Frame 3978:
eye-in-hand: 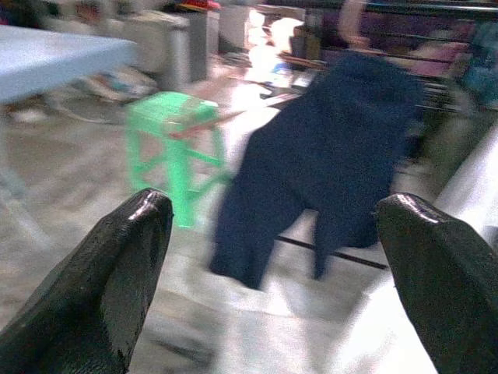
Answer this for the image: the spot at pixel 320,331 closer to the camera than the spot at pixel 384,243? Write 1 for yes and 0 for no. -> 0
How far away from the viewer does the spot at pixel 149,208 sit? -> ~8.6 cm
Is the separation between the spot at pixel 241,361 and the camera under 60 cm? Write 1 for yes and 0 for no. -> 0
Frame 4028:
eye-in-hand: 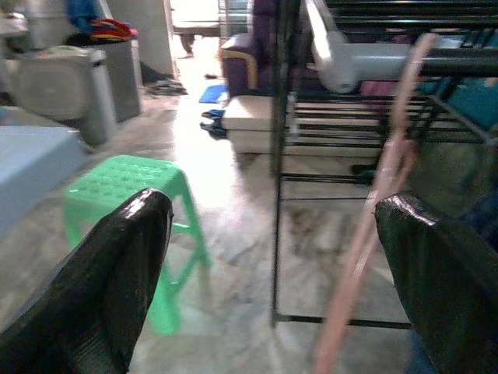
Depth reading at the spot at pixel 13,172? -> ~31.8 cm
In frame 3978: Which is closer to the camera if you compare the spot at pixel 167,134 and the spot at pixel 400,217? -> The spot at pixel 400,217
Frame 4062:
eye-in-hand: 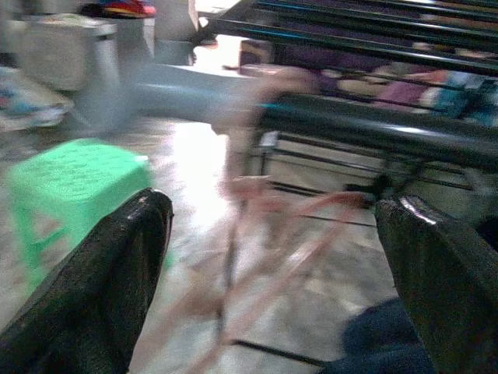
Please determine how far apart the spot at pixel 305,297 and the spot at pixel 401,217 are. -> ~99.4 cm
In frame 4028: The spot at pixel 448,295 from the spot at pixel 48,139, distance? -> ~42.4 cm
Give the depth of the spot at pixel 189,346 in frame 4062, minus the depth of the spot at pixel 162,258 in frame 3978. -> 75.9 cm
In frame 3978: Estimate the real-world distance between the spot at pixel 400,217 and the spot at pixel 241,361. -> ~87.9 cm
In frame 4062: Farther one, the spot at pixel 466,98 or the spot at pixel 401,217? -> The spot at pixel 466,98
